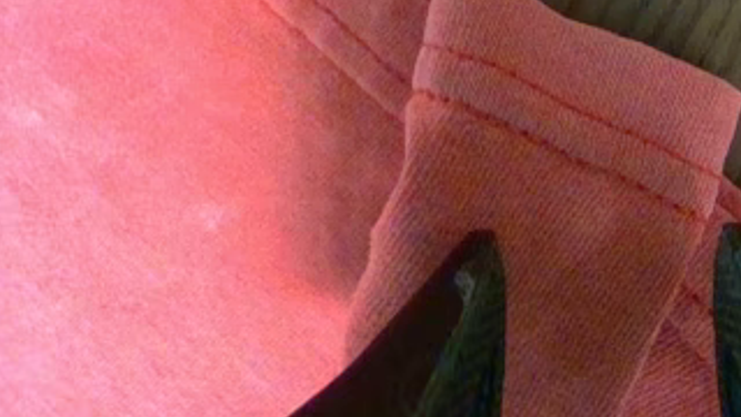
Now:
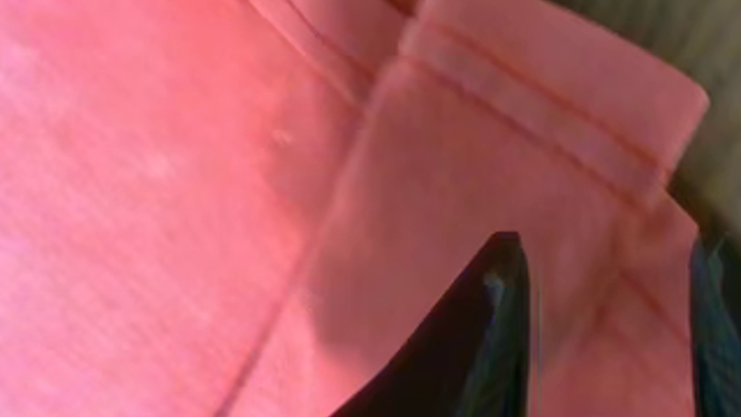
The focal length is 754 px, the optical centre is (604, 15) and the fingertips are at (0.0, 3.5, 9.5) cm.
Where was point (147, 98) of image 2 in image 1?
[197, 142]
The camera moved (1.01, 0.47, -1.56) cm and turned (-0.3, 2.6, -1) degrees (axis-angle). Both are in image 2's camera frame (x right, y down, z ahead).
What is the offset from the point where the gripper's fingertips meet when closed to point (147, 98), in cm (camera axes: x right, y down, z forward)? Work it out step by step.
In image 1: (197, 142)
Lens distortion: small
Corrected for the turn = (197, 142) rotated by (0.3, -2.6, 1) degrees = (150, 134)
Parallax in y = 134 − 98 = 36 px
Pixels from centre = 134 − 15 = 119 px
Depth = (focal length × move down − pixels from centre × move ahead) / parallax = (754 × 0.47 − 119 × (-1.56)) / 36 = (354.38 − (-185.64)) / 36 = 540.02 / 36 = 15.0 cm
Right of the camera = (x − centre x) × depth / focal length = (147 − 604) × 15.0 / 754 = -9.1 cm
Down from the camera = (y − centre y) × depth / focal length = (98 − 15) × 15.0 / 754 = 1.7 cm
Offset = (right, down, depth) − fingertips = (-9.1, 1.7, 15.0) − (0.0, 3.5, 9.5) = (-9.1, -1.8, 5.5) cm
If I closed now, would that point be between the fingertips? no
